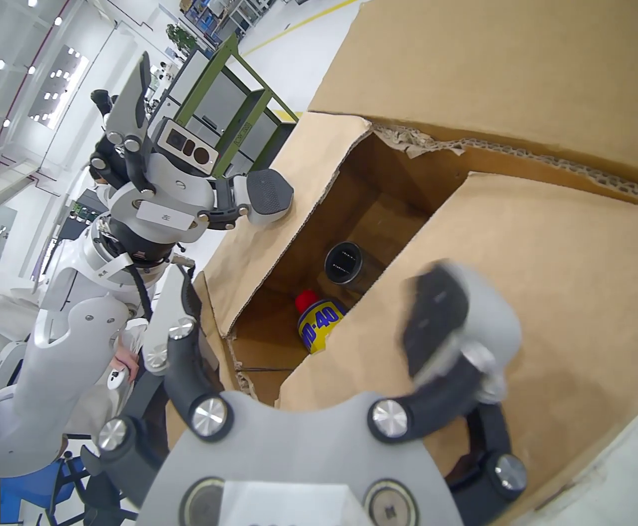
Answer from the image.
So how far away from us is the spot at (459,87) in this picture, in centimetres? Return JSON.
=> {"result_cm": 13.2}
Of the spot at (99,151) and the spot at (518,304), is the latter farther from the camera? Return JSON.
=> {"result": false}
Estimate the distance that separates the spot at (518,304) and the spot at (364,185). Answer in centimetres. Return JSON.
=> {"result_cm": 24.4}
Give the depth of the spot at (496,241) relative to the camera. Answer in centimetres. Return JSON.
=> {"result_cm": 13.1}
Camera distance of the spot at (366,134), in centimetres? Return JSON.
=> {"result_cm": 18.7}
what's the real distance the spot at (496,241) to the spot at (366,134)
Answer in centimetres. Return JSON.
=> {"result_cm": 12.3}
